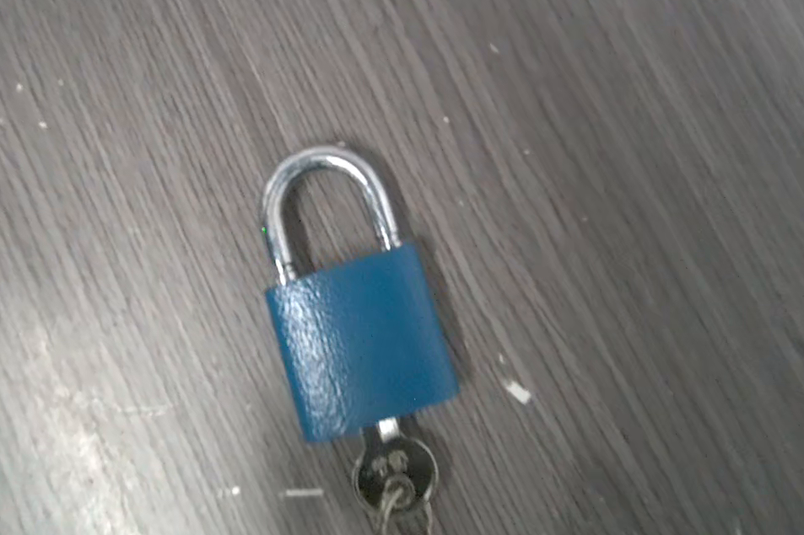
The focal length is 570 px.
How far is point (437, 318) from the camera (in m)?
0.132
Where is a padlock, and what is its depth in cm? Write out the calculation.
Location: (353, 317)
Edge pixels: (307, 149), (384, 421)
Apparent span = sqrt((384 - 307)^2 + (421 - 149)^2) = 283 px
Physical span ≈ 6.4 cm
Depth = focal length * physical span / apparent span = 570 * 6.4 / 283 = 12.9 cm
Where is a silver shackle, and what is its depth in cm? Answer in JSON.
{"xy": [325, 155], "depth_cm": 14.3}
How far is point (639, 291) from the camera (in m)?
0.143
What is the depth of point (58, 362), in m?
0.139
